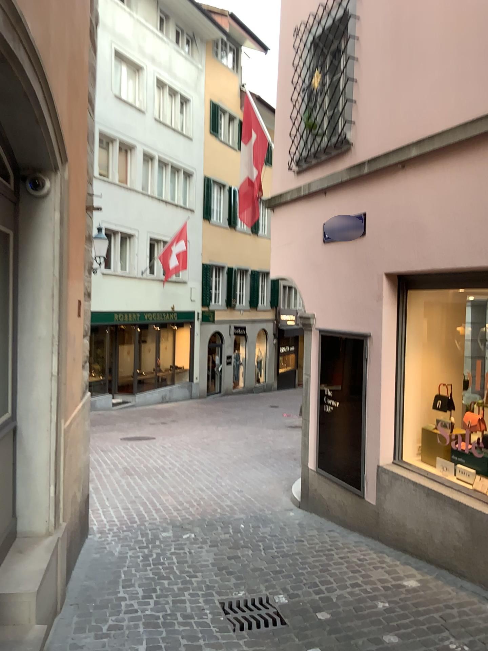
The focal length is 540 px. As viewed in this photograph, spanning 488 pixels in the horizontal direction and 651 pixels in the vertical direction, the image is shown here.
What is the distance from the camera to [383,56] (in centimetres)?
493

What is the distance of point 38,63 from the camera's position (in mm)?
2730

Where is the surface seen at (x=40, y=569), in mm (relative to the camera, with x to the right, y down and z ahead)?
(-1137, 1369, 3023)

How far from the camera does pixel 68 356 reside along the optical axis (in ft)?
12.0

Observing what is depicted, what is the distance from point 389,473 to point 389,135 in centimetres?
299

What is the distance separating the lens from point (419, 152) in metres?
4.39

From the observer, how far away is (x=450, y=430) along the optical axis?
4.52 meters

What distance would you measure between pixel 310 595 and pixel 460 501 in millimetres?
1322

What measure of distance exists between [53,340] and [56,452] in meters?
0.72

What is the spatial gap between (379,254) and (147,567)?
333cm

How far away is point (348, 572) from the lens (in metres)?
4.19

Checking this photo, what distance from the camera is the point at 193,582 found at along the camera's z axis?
4.06 meters

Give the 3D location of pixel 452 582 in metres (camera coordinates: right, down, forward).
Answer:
(1.51, 1.88, 3.96)

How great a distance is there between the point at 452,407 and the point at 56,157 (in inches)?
140

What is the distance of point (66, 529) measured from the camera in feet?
12.0

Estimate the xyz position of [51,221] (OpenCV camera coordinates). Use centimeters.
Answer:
(-123, -65, 343)

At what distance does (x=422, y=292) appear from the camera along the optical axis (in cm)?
466

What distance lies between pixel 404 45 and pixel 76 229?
10.5 ft
